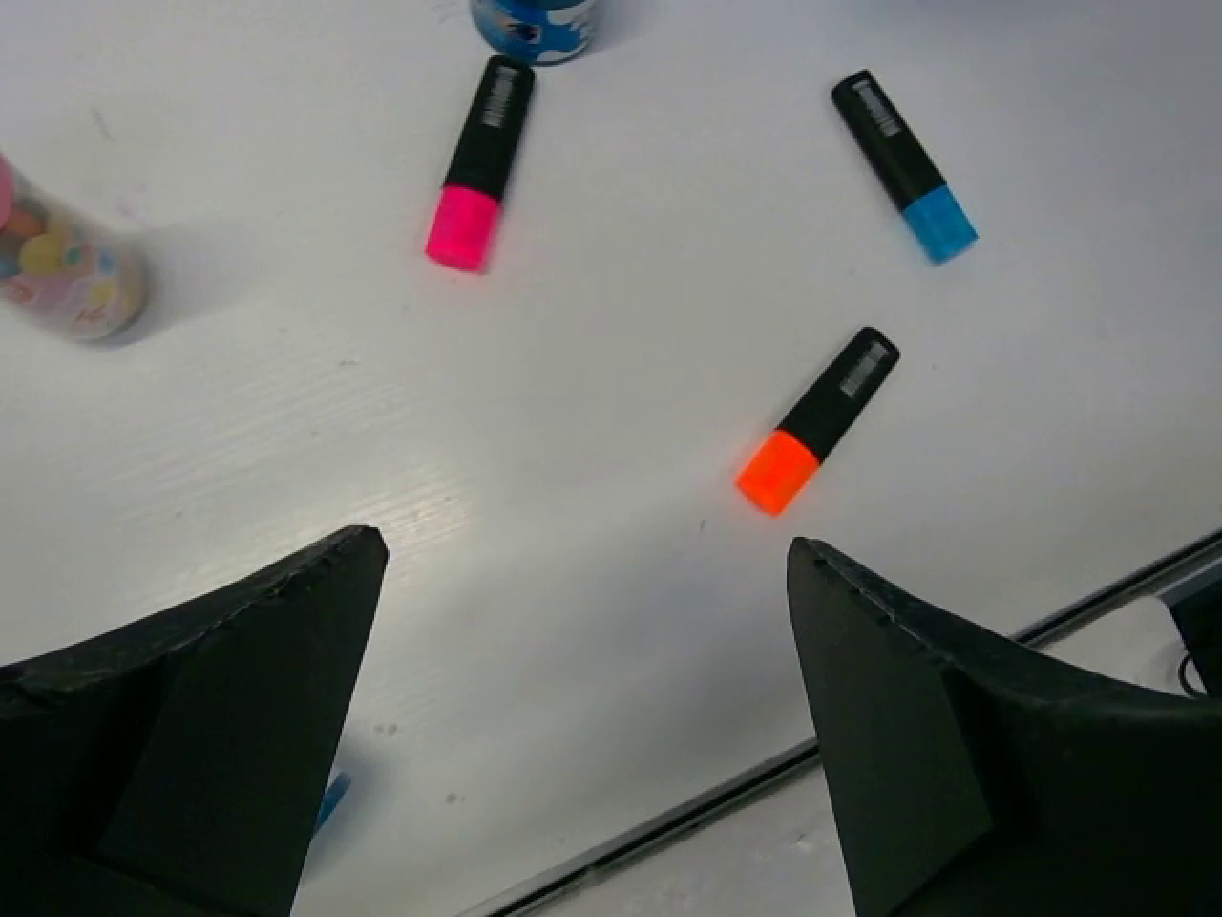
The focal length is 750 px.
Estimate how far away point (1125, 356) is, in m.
0.393
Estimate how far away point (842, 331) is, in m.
0.371
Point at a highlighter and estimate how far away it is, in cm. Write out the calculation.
Location: (468, 209)
Opposite edges: (455, 155), (510, 171)
Size in the image = sqrt((510 - 455)**2 + (171 - 155)**2) = 57 px
Actual size ~ 2.5 cm
Distance from the camera = focal length * actual size / size in the image = 750 * 2.5 / 57 = 32.9 cm
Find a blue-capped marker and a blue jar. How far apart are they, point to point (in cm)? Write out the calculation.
Blue-capped marker: at (905, 170), depth ~ 37.1 cm
Blue jar: at (527, 29), depth ~ 33.9 cm
Gap in the image plane ~ 19.2 cm
Depth gap = 37.1 - 33.9 = 3.2 cm
Straight-line distance = sqrt(gap in the image plane**2 + depth gap**2) = sqrt(19.2**2 + 3.2**2) = 19.5 cm
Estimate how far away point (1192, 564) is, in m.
0.382
